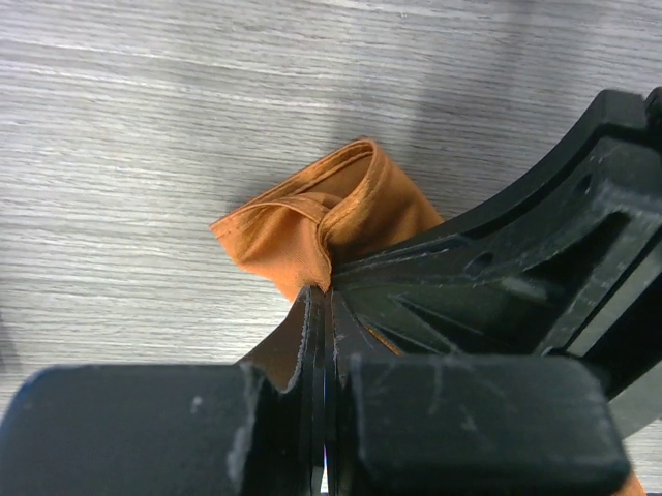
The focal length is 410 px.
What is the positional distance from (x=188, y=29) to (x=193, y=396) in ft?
0.49

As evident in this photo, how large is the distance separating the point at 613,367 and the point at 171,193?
161mm

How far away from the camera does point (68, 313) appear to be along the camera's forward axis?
18.3 cm

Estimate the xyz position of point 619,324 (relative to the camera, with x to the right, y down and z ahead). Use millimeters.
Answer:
(68, 18, 95)

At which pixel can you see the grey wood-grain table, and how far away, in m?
(124,134), 0.156 m

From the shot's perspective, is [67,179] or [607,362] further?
[67,179]

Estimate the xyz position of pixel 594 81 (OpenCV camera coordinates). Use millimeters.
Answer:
(108, -69, 165)

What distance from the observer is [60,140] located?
15.4cm

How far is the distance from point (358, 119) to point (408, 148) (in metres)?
0.02

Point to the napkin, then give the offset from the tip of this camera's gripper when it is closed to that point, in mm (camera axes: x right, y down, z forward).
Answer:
(310, 212), offset (-5, -33, 4)

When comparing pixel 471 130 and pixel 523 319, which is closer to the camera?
pixel 523 319

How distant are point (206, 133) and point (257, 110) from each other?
0.02 metres

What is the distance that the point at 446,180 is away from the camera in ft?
0.58

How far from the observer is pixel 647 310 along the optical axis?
0.09m

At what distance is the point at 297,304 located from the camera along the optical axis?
4.97 inches

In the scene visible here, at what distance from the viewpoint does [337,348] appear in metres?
0.09

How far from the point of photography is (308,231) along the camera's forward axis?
15.5 centimetres

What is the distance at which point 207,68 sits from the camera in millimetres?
150

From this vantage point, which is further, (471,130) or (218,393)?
(471,130)
